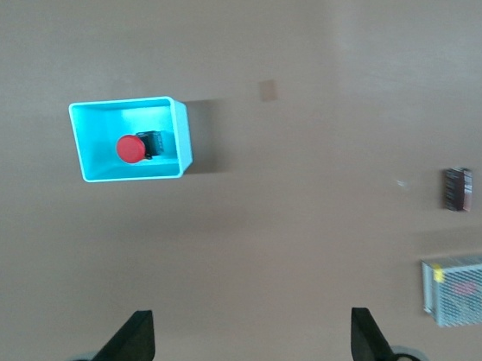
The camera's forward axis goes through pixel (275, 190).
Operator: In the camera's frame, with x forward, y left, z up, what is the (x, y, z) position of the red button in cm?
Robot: (44.4, 19.2, 5.4)
